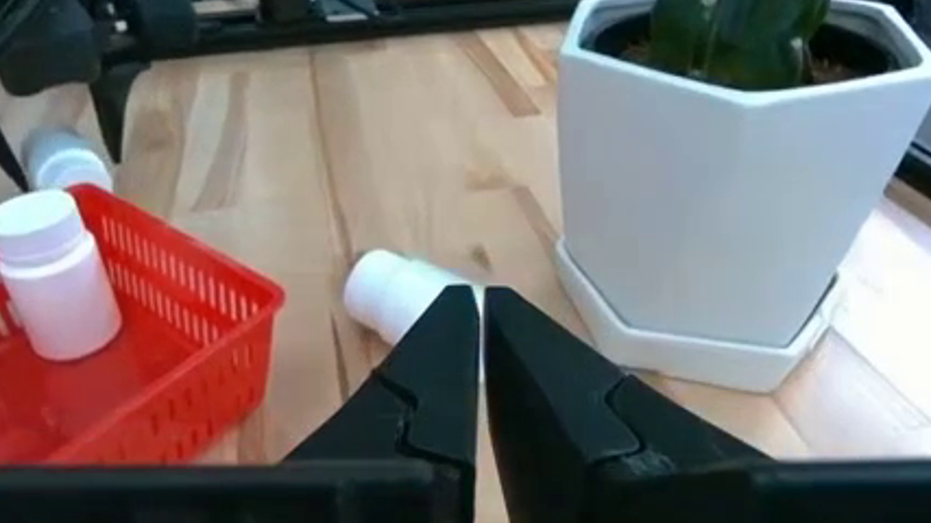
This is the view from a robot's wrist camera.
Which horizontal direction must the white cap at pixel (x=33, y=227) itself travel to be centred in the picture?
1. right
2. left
1
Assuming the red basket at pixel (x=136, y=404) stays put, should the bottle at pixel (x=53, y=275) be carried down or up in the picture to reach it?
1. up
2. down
2
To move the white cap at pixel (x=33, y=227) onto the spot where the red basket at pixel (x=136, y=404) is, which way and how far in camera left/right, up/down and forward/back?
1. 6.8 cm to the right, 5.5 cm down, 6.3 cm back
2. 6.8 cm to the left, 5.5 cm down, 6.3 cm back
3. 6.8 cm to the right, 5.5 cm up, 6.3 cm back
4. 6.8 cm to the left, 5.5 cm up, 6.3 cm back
1
